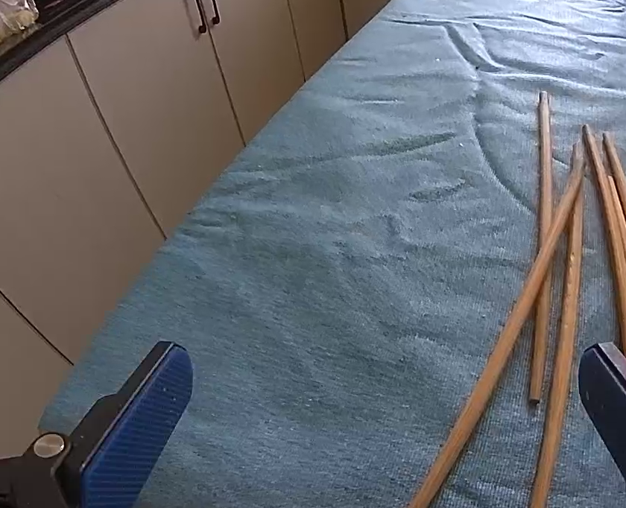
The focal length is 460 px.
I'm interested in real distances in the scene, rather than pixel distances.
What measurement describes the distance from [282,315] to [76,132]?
2.573 ft

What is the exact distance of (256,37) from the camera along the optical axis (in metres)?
1.228

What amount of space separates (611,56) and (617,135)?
14.3cm

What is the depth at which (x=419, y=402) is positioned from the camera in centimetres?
17.7

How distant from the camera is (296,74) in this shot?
1480mm

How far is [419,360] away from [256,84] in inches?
49.39

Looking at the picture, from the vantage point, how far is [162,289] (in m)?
0.248

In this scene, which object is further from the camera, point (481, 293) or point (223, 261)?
point (223, 261)

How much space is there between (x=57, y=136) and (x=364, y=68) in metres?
0.669

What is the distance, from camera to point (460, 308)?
20.3cm

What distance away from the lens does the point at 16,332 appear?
753 millimetres

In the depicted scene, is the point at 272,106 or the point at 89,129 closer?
the point at 89,129

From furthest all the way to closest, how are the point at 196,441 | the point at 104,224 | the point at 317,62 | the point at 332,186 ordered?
the point at 317,62, the point at 104,224, the point at 332,186, the point at 196,441

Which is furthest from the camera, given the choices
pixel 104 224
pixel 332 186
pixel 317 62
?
pixel 317 62

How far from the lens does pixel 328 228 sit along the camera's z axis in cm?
25.4

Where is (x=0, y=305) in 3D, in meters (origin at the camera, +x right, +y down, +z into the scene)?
(-0.596, 0.108, 0.715)

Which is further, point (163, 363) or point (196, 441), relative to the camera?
point (196, 441)

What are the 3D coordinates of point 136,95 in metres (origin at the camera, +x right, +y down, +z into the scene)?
(-0.399, -0.334, 0.914)

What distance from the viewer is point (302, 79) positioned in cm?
152.9

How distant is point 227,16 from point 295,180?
1.016 m

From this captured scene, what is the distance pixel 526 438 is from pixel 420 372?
0.053 meters

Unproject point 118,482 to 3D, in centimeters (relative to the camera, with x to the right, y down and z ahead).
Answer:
(-4.1, 4.6, 7.9)

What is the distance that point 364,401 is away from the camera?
0.601 feet
